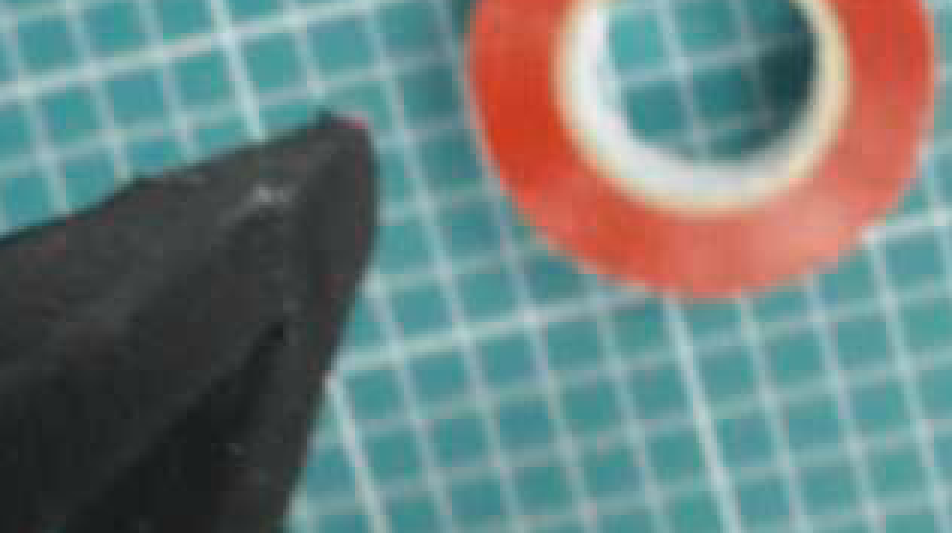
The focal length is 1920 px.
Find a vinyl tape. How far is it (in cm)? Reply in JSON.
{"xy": [658, 218], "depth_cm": 25.6}
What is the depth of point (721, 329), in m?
0.278
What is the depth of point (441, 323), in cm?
27.9
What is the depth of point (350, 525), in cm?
28.5
